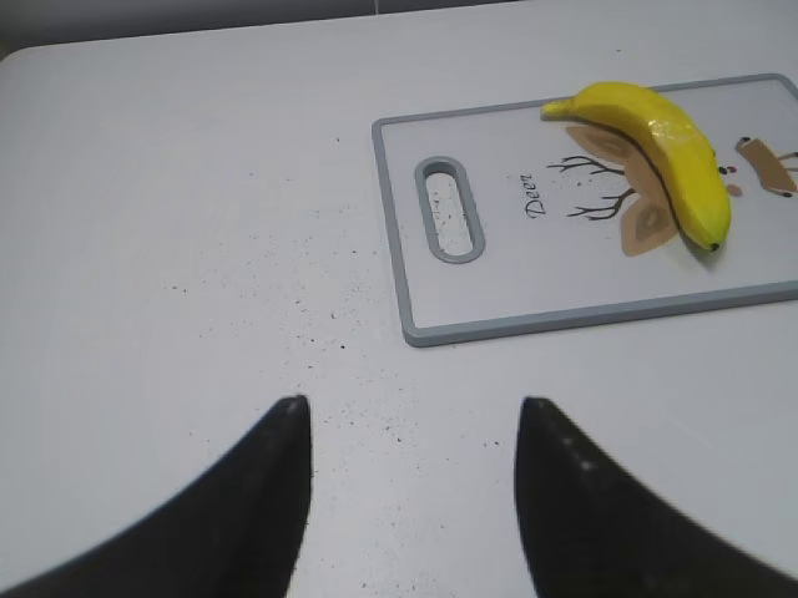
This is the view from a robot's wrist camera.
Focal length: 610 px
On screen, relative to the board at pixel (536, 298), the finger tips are lower.
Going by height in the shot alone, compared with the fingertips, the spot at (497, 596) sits lower.
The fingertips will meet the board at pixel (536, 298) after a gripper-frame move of 8.4 centimetres right, 7.9 centimetres down and 27.3 centimetres forward.
